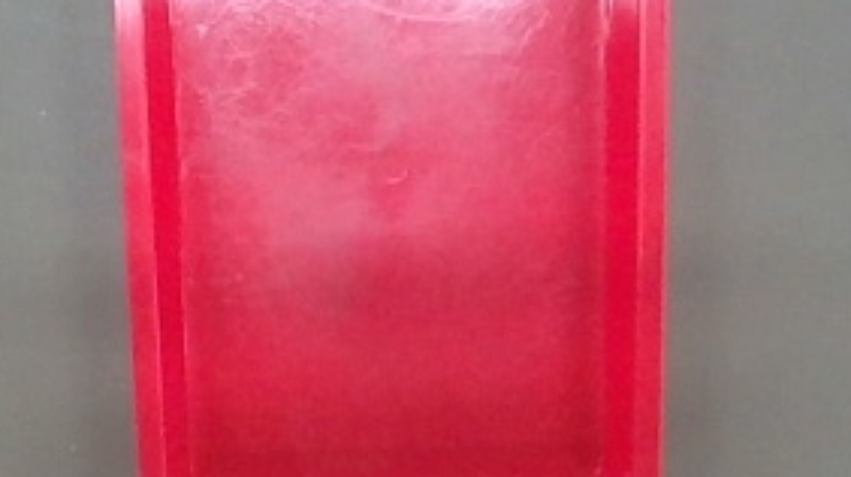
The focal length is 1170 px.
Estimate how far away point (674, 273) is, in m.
0.60
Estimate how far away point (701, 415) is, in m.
0.62
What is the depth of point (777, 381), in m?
0.61
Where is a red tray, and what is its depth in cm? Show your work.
Pixel: (399, 240)
Edge pixels: (126, 224), (666, 209)
Apparent size = sqrt((666 - 126)^2 + (224 - 209)^2) = 540 px
Real size ≈ 26.6 cm
Distance = focal length * real size / apparent size = 1170 * 26.6 / 540 = 57.6 cm
